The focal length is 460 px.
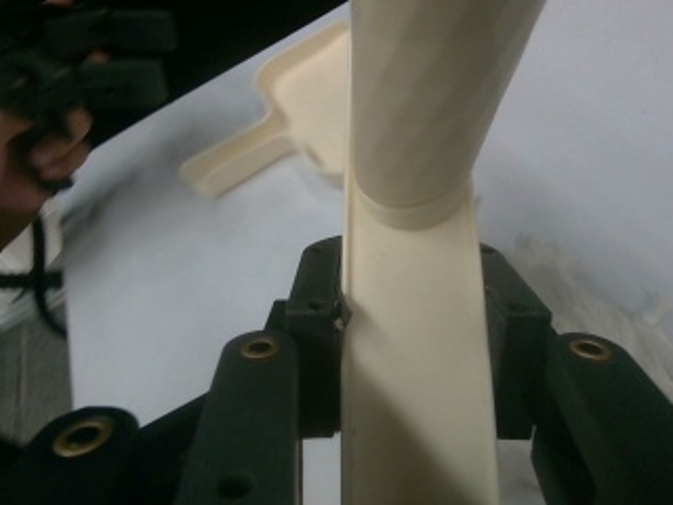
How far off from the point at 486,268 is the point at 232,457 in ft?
0.209

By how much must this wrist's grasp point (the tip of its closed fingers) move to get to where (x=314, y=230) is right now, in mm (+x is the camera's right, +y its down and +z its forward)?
(-27, -23, 180)

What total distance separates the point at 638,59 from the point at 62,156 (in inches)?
14.80

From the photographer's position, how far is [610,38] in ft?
0.977

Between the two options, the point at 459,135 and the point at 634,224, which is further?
the point at 634,224

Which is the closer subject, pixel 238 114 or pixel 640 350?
pixel 640 350

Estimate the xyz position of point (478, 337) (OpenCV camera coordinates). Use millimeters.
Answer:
(26, 16, 82)

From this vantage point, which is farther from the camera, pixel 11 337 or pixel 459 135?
pixel 11 337

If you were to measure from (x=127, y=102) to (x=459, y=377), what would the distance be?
252mm

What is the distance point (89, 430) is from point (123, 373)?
24.5cm

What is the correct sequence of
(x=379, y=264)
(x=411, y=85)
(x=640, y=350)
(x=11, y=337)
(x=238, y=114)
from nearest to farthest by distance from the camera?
(x=411, y=85), (x=379, y=264), (x=640, y=350), (x=238, y=114), (x=11, y=337)

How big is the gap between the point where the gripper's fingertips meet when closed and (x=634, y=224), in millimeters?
178

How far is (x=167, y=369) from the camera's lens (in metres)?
0.272

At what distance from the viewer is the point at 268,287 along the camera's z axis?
280 millimetres

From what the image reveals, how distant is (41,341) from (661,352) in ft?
4.645

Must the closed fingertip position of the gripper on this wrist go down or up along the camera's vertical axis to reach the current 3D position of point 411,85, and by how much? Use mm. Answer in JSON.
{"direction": "up", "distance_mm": 31}

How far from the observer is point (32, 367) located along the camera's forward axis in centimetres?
119.9

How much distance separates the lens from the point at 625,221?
22.6 cm

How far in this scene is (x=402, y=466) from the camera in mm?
75

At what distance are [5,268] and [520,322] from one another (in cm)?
156.0

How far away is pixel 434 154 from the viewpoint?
7.4 cm

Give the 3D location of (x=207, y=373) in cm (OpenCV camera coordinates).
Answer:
(-7.3, 6.9, 26.1)

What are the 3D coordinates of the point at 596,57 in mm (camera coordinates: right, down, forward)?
(171, -128, 293)

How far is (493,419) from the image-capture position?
7.6cm

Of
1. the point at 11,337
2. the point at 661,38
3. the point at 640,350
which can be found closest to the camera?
the point at 640,350

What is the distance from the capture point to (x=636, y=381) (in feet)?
0.206

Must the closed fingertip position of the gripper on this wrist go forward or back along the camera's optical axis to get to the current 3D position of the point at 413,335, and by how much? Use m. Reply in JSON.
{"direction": "back", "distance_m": 0.028}
